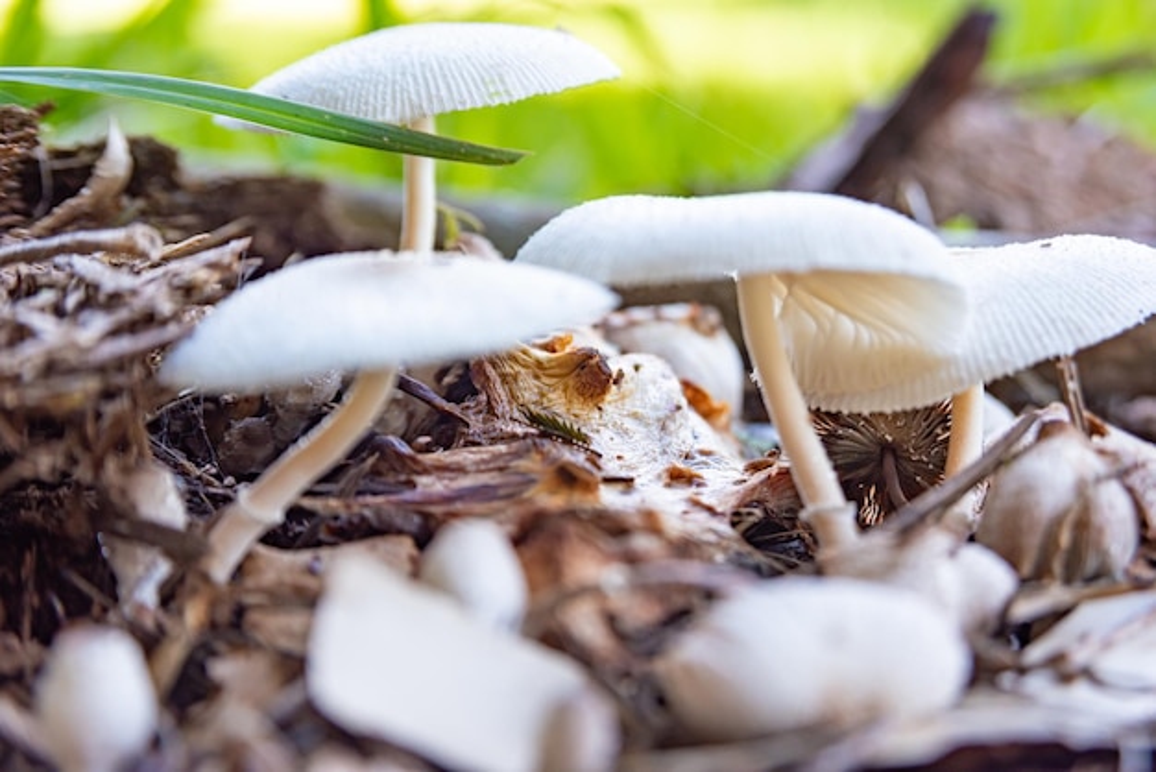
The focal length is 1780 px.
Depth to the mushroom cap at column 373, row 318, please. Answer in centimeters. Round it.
18 centimeters
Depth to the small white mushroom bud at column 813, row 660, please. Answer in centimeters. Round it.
17 centimeters
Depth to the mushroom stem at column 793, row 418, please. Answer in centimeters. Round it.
22 centimeters
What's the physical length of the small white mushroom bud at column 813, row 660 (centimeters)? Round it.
3 centimeters
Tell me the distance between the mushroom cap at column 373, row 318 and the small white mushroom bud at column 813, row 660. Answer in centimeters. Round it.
5 centimeters
